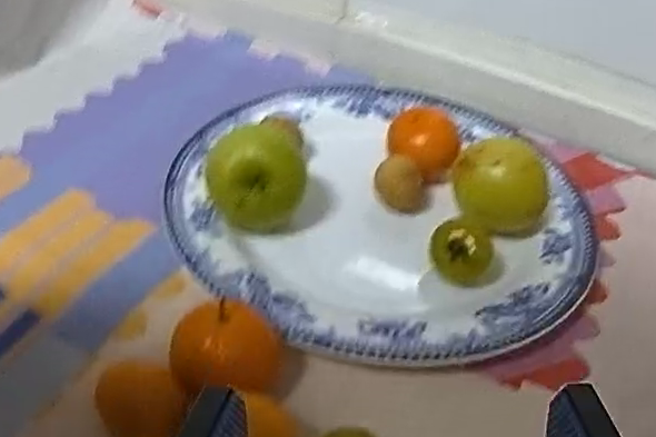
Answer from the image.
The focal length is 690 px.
Q1. Tell me how far into the scene the big yellow-green fruit at [500, 178] sits, measured from the camera. I need it in mm. Roughly is fine.
A1. 324 mm

Q2. I need the actual distance from the blue-and-white plate at [346, 284] to the big yellow-green fruit at [500, 178], not the on-screen one. I need it in mm. Roughly is fine.
A2. 89 mm

Q3. How wide must the gripper open to fit around the big yellow-green fruit at [500, 178], in mm? Roughly is fine.
A3. 46 mm

Q4. Work out how far the blue-and-white plate at [346, 284] is from the camera's viewpoint. I need it in mm. Roughly is fine.
A4. 303 mm

